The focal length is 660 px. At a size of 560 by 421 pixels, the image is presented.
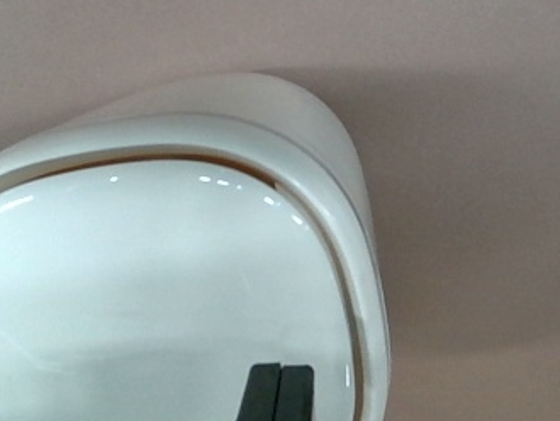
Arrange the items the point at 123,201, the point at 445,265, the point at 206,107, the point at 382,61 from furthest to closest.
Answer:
the point at 445,265, the point at 382,61, the point at 206,107, the point at 123,201

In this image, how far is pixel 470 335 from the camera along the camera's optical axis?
327mm

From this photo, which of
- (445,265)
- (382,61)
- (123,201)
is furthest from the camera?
(445,265)

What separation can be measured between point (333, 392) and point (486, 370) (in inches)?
6.87

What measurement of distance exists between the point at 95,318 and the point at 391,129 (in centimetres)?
16.4

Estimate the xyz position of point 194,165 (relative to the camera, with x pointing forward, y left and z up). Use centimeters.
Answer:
(16.4, 2.1, 1.1)

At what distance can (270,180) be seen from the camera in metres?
0.17

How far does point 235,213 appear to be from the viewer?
168mm

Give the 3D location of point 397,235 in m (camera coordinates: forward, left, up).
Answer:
(0.313, -0.057, -0.012)

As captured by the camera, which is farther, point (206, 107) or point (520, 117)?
point (520, 117)

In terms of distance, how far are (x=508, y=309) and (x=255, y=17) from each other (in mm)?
186

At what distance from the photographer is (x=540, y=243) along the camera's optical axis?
0.31m

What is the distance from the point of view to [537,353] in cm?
32.7

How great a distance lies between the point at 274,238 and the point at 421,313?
17.7 cm

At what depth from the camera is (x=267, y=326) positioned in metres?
0.18

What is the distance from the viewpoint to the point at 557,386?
33.1 cm

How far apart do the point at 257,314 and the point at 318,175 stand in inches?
1.61

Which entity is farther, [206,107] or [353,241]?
[206,107]

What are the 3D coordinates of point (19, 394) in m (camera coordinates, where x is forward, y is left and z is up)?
(0.199, 0.075, -0.053)

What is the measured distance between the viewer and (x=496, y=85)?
28.3cm

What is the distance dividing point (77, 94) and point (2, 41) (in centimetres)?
4.0

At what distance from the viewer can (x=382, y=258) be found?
0.32 meters

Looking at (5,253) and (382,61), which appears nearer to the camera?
(5,253)
